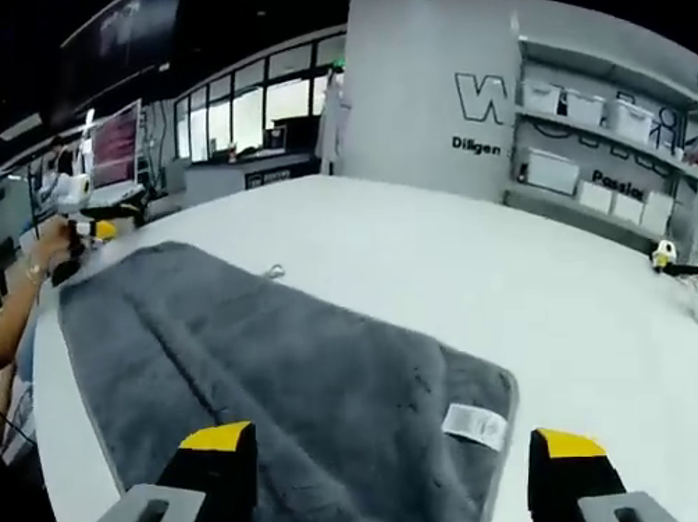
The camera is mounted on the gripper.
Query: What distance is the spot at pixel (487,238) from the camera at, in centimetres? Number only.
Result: 59.1
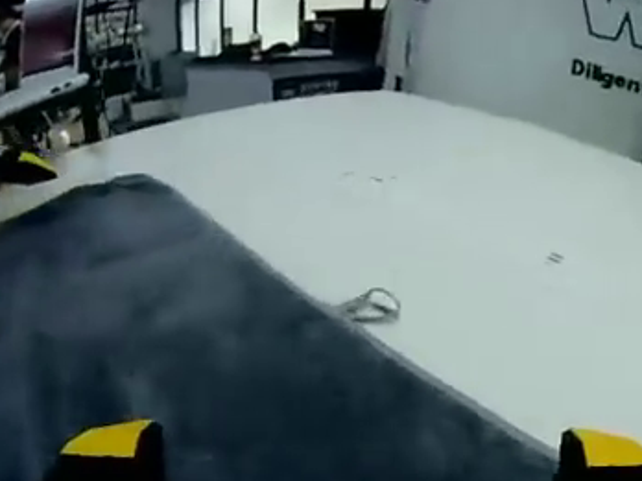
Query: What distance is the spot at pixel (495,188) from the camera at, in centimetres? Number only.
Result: 41.9
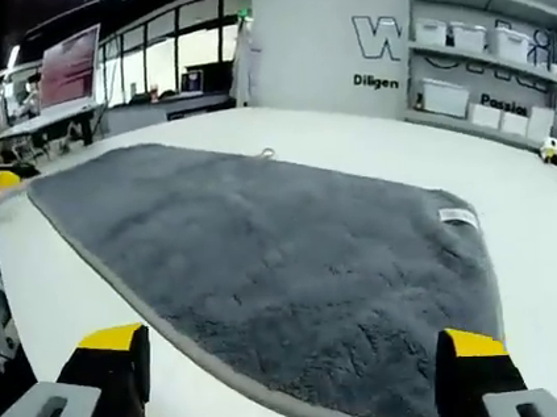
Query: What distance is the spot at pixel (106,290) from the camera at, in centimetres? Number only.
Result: 18.8
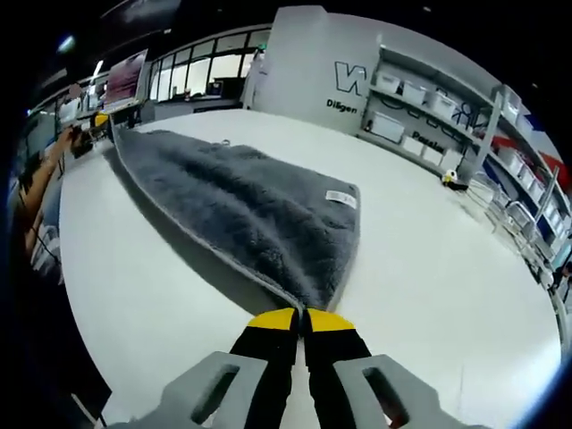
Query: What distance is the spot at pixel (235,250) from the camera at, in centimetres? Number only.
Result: 16.0
